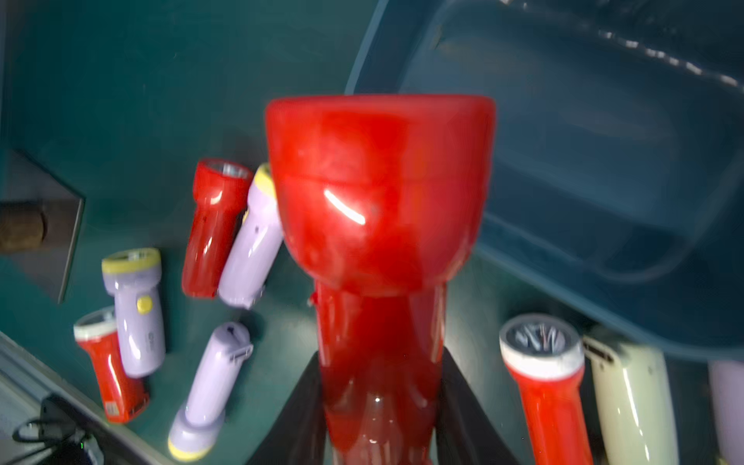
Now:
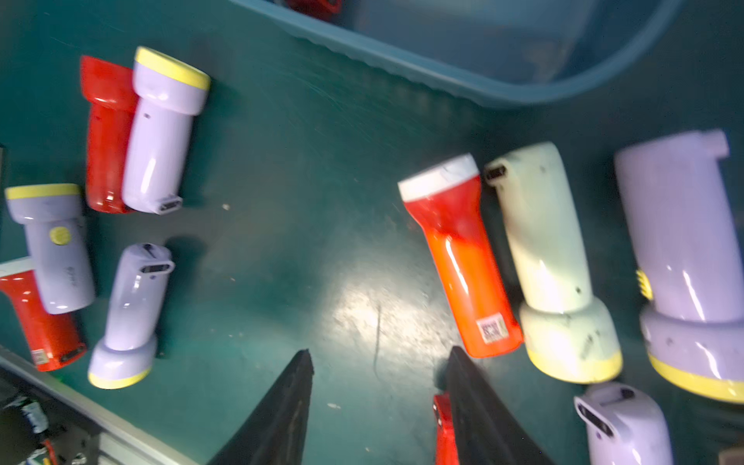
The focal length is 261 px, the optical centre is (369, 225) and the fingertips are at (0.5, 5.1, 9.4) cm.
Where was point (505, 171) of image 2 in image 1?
[611, 360]
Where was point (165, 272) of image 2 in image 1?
[245, 355]
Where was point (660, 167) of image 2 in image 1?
out of view
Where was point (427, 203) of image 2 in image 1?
[537, 382]
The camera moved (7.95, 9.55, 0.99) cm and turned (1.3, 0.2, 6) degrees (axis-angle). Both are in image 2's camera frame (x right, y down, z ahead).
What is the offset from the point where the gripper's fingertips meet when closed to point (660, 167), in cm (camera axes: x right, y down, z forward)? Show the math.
Match in image 1: out of view, so can't triangulate
Depth ≈ 13.2 cm
Right of the camera ≈ 14.8 cm
Down from the camera ≈ -2.7 cm
From the fingertips = (right, down, depth) - fingertips = (14.8, -2.7, 13.2) - (0.5, 5.1, 9.4) = (14.3, -7.8, 3.8) cm
Would closing now pinch that exact spot? no
